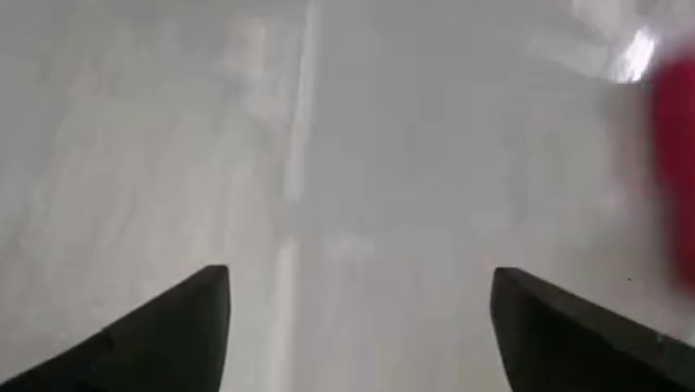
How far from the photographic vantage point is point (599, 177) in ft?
1.420

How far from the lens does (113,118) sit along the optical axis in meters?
0.266

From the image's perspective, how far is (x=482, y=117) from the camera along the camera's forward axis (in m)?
0.391

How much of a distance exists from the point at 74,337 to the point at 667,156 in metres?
0.477

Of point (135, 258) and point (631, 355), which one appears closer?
point (631, 355)

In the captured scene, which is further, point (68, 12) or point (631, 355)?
point (68, 12)

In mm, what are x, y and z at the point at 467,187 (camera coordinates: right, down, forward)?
(80, -5, 365)

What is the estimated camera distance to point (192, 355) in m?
0.078

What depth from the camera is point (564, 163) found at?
41.9cm

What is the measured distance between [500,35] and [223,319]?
38.9 centimetres

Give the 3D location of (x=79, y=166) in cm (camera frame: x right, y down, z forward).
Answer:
(-13.1, -1.5, 25.2)

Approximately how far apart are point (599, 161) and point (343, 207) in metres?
0.240

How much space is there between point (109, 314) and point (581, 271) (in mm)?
319

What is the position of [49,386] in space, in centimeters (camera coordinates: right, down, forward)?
(-3.4, 2.2, 5.7)

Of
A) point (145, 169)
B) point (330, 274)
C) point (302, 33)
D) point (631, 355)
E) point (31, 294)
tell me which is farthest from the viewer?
point (302, 33)

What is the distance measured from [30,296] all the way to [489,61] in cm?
34.3

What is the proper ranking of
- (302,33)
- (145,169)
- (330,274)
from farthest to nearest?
(302,33) > (330,274) > (145,169)

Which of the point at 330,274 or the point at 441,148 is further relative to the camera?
the point at 441,148

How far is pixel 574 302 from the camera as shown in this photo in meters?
0.088

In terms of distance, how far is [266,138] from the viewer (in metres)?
0.304

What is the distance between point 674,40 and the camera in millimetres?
548

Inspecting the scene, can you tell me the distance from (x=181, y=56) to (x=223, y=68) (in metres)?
0.025

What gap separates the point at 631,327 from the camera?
0.079 m
